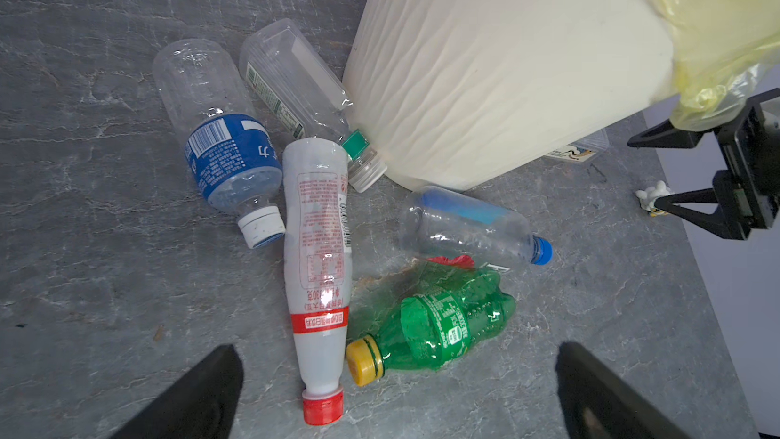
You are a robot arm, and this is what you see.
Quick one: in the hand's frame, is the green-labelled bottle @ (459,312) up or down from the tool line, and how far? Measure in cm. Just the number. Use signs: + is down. +12.7
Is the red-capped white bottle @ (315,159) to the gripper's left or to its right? left
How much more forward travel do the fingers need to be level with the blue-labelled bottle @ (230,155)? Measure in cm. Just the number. 15.7
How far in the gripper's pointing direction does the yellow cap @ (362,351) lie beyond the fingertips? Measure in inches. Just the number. 4.1
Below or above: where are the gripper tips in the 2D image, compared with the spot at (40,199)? below
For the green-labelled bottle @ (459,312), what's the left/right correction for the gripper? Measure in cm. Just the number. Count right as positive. +6.0
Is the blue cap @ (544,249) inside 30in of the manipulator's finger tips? yes
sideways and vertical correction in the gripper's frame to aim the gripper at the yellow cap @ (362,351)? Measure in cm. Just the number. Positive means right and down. -2.1, +13.2
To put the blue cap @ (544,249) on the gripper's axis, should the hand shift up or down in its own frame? down
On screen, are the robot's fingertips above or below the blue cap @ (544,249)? below
